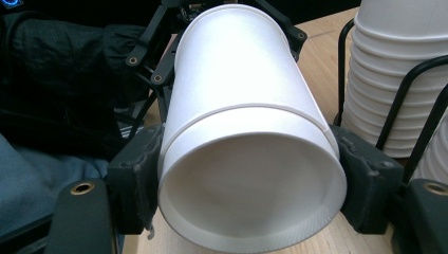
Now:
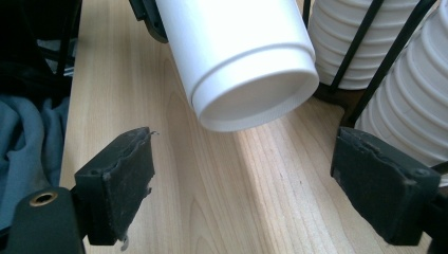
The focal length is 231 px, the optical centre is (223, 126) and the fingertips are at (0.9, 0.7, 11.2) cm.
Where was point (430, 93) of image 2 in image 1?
out of view
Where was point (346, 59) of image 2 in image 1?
[384, 131]
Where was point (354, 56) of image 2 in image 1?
[392, 128]
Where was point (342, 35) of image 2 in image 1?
[377, 111]
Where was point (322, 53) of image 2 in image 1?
[361, 125]
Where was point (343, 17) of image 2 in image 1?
[376, 97]
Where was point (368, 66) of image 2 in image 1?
[407, 137]
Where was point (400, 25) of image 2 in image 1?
[431, 104]
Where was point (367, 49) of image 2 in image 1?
[403, 122]
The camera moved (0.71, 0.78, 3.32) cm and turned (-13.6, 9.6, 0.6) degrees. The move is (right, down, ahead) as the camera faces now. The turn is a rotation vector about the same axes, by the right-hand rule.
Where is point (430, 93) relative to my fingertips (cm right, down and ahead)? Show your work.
In image 1: out of view, so can't triangulate
Estimated depth ≈ 12.3 cm
Right of the camera ≈ 11.2 cm
Down from the camera ≈ -1.8 cm
From the fingertips = (right, down, depth) − fingertips = (11.2, -1.8, 12.3) − (0.9, 0.7, 11.2) = (10.3, -2.5, 1.1) cm
Between the fingers? no
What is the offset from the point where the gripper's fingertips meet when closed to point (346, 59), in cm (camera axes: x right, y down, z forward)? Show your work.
In image 1: (384, 131)
Lens distortion: small
With the camera's turn undone = (384, 131) rotated by (13.6, -9.6, -0.6) degrees = (335, 76)
Shift in y = 76 − 59 = 17 px
Pixels from centre = 76 − 126 = -50 px
Depth = (focal length × move down − pixels from centre × move ahead) / shift = (231 × 0.78 − (-50) × 3.32) / 17 = (180.18 − (-166)) / 17 = 346.18 / 17 = 20.4 cm
Right of the camera = (x − centre x) × depth / focal length = (346 − 223) × 20.4 / 231 = 10.9 cm
Down from the camera = (y − centre y) × depth / focal length = (59 − 126) × 20.4 / 231 = -5.9 cm
From the fingertips = (right, down, depth) − fingertips = (10.9, -5.9, 20.4) − (0.9, 0.7, 11.2) = (10.0, -6.6, 9.2) cm
Between the fingers? no
